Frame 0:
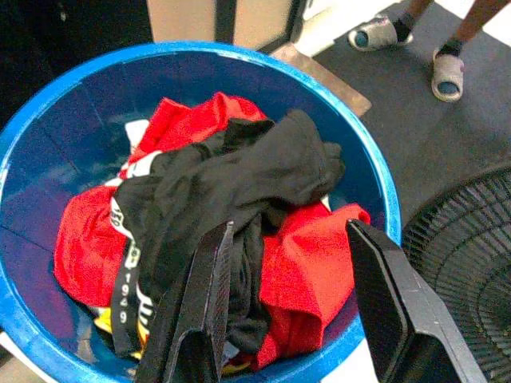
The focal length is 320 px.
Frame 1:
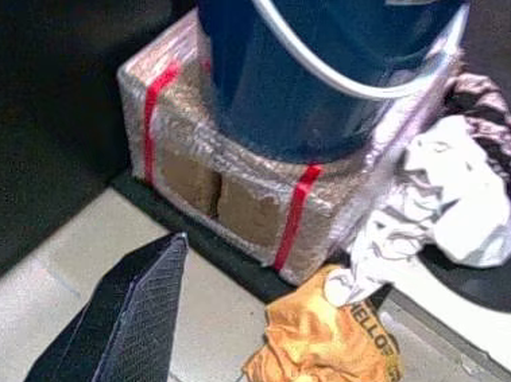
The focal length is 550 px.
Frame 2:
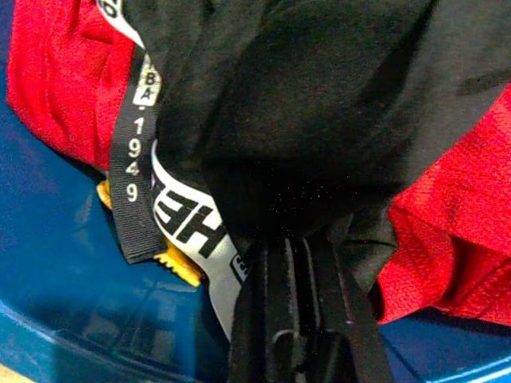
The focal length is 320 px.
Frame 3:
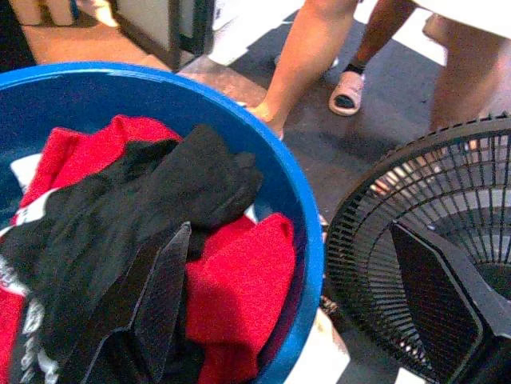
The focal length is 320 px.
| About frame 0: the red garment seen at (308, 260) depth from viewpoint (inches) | 9.1 |
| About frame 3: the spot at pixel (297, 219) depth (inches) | 10.2 |
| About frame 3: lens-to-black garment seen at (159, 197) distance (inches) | 7.9 |
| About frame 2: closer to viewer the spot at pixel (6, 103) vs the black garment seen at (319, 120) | black garment seen at (319, 120) |
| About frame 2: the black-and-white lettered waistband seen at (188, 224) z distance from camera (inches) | 4.6 |
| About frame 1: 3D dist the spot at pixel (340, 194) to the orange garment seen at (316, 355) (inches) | 10.2 |
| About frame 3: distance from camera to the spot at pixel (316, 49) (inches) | 26.6 |
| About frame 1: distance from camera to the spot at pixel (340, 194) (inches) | 24.6 |
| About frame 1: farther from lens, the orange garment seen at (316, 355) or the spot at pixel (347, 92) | orange garment seen at (316, 355) |
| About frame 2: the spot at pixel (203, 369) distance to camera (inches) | 3.6 |
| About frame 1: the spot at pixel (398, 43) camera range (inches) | 17.3 |
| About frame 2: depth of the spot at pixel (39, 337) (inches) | 3.1 |
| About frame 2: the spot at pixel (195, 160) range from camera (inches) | 4.0 |
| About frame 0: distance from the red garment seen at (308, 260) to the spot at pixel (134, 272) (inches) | 5.3 |
